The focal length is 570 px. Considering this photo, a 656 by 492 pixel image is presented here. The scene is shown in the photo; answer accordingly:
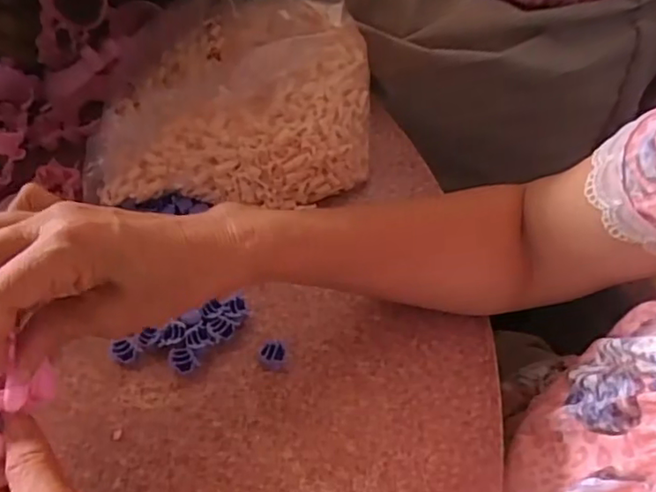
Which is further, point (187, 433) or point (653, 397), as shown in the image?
point (187, 433)

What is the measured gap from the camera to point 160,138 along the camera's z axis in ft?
1.485

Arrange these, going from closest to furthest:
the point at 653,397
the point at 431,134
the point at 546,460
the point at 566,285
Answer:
the point at 653,397 → the point at 546,460 → the point at 566,285 → the point at 431,134

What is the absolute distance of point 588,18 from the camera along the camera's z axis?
594mm

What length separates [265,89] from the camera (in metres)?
0.461

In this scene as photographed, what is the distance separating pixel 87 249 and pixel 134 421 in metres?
0.158

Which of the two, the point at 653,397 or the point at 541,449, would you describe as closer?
the point at 653,397

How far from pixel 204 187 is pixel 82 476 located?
227 mm

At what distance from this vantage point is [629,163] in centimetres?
31.4

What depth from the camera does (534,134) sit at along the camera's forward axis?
0.669m

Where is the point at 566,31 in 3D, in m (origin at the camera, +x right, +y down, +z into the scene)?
(0.226, -0.203, 0.591)

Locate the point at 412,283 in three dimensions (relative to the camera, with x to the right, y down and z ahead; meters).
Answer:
(0.052, 0.025, 0.368)

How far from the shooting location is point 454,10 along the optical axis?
0.567 meters

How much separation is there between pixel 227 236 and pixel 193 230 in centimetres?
1.7

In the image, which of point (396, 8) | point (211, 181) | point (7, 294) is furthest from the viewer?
point (396, 8)

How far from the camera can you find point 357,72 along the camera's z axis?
48.4 centimetres

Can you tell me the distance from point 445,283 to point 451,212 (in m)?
0.045

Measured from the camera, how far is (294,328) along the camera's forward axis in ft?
1.325

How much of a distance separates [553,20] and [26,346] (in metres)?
0.548

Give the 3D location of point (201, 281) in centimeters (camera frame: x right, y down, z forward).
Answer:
(-6.5, 1.9, 28.7)

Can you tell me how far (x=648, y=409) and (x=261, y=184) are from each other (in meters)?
0.295

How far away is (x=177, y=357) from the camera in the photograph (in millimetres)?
375
